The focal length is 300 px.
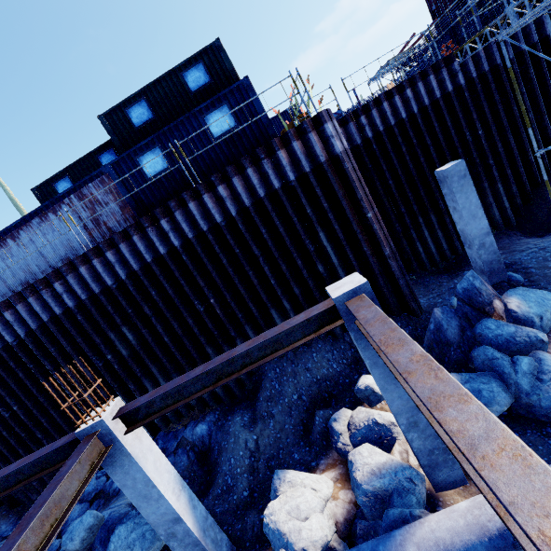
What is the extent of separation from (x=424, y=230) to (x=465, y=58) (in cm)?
647

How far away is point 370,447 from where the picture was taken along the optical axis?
6.16m

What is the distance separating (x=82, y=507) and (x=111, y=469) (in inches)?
289

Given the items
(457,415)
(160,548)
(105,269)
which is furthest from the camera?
(105,269)

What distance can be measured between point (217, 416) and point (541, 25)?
1877cm

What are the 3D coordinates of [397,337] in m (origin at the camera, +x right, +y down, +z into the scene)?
(1.32, 0.66, 3.29)

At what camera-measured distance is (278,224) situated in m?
8.98

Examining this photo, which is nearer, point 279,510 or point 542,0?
point 279,510

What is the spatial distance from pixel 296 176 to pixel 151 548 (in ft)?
32.1

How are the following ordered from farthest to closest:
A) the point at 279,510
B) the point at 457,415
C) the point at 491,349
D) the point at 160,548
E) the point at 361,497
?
the point at 160,548, the point at 491,349, the point at 279,510, the point at 361,497, the point at 457,415

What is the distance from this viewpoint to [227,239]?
29.6 feet

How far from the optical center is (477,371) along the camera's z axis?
6848 mm

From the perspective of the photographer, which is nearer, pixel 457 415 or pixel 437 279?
pixel 457 415

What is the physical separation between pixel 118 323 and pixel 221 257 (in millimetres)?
4016

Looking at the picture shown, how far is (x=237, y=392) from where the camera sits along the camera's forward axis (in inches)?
406

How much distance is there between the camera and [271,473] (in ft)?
25.8

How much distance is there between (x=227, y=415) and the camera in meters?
10.0

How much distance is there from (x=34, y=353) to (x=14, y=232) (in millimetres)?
4847

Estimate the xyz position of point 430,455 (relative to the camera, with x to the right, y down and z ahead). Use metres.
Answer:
(2.76, 3.21, 5.46)

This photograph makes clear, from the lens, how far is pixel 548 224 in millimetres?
12458

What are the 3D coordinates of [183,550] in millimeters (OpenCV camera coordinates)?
(-1803, 5337, 5814)

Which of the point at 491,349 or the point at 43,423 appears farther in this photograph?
the point at 43,423

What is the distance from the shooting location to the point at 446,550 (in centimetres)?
425
